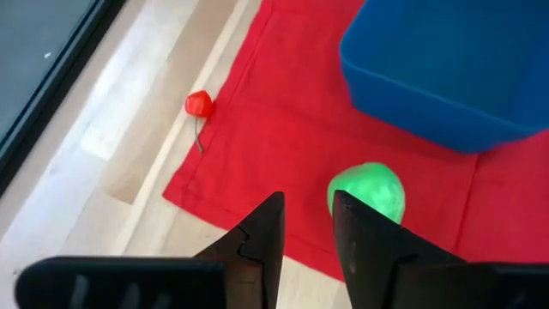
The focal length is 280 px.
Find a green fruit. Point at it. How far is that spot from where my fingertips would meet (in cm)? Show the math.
Where the fingertips would meet: pixel (302, 206), depth ~ 11.0 cm
Green fruit: pixel (369, 180), depth ~ 17.2 cm
Ahead = object depth - fingertip depth = 17.2 - 11.0 = 6.2 cm
Right of the fingertips ~ 4.7 cm
Down from the fingertips ~ -0.5 cm
Distance = sqrt(ahead**2 + right**2 + down**2) = sqrt(6.2**2 + 4.7**2 + (-0.5)**2) = 7.8 cm
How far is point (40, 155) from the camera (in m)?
0.276
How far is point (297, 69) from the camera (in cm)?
25.6
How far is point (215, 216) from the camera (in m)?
0.223
